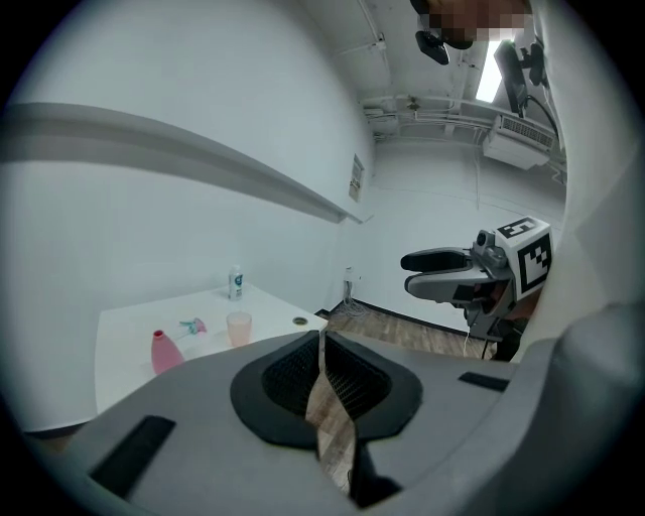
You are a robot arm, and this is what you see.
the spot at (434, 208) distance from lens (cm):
204
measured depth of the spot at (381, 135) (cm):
215
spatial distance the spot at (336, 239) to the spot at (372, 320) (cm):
139
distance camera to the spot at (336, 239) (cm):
204
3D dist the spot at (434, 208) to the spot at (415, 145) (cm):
117
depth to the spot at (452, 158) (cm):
180
